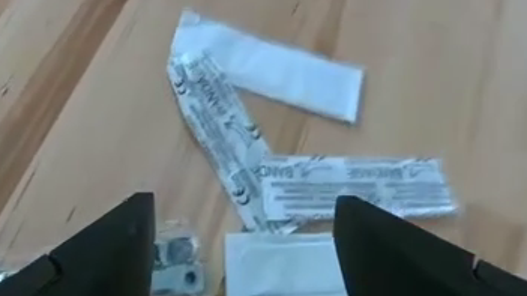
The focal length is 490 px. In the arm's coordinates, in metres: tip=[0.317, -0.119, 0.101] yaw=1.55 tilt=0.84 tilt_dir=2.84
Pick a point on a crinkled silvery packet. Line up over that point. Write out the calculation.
Crinkled silvery packet: at (170, 269)
Going straight down, the gripper lands at: (166, 283)
Offset right in the picture ≈ 0.001 m
Offset up in the picture ≈ 0.005 m
Picture right, in the arm's axes = (cos(yaw), sin(yaw)) = (cos(1.55), sin(1.55)) = (0.021, 1.000)
Picture up, in the arm's axes = (-sin(yaw), cos(yaw)) = (-1.000, 0.021)
Move = offset right · picture right + offset up · picture up = 0.001 · (0.021, 1.000) + 0.005 · (-1.000, 0.021) = (-0.005, 0.001) m
Target = tip + move = (0.317, -0.119) + (-0.005, 0.001) = (0.312, -0.118) m
Length of the move = √((-0.005)² + 0.001²) = 0.005 m
Lined up to begin with (within 0.02 m)? 0.005 < 0.02, so yes
